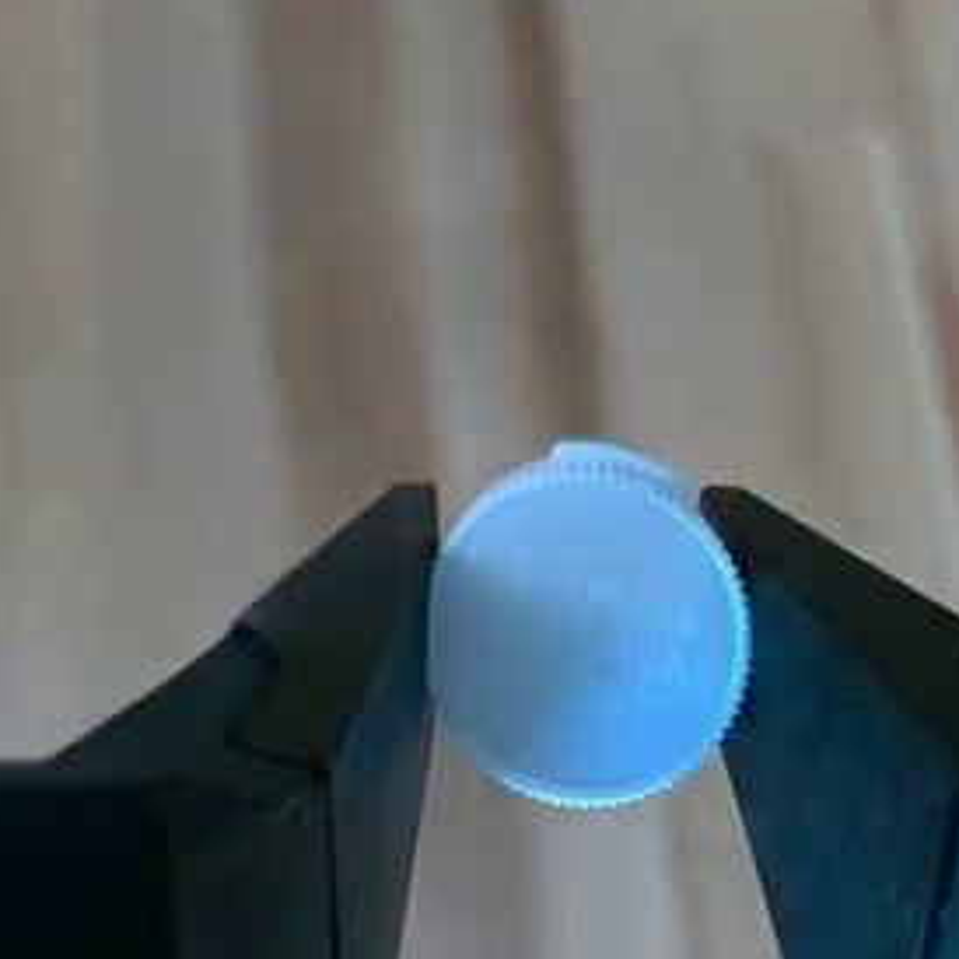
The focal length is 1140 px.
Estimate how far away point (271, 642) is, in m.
0.072
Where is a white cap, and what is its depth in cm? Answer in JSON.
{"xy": [589, 603], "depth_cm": 8.7}
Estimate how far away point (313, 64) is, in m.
0.317
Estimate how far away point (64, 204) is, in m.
0.307
